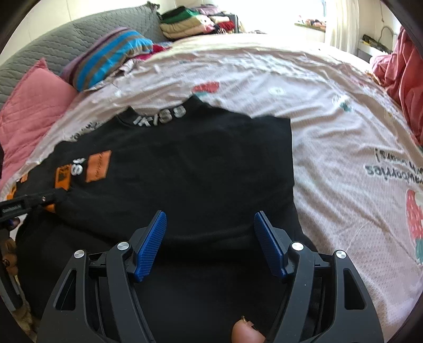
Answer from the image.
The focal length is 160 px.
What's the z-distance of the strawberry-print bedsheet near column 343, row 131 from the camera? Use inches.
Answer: 6.9in
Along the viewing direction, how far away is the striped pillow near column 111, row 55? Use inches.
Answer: 21.0in
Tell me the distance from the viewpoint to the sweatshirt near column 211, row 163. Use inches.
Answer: 6.5in
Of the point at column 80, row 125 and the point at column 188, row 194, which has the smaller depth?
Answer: the point at column 188, row 194
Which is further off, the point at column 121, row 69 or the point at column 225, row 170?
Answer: the point at column 121, row 69
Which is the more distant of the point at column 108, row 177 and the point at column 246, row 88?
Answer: the point at column 246, row 88
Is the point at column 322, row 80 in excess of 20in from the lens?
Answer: no
